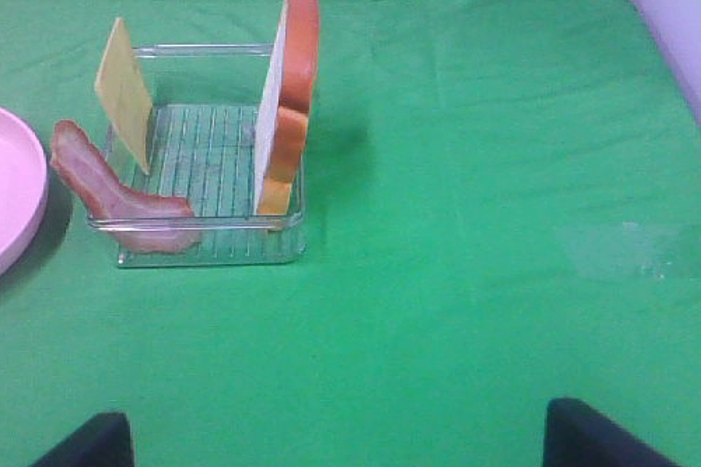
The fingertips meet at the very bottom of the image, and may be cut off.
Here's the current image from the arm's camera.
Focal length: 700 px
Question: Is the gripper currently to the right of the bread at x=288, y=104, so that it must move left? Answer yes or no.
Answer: Yes.

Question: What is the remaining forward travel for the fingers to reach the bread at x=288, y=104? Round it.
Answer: 0.32 m.

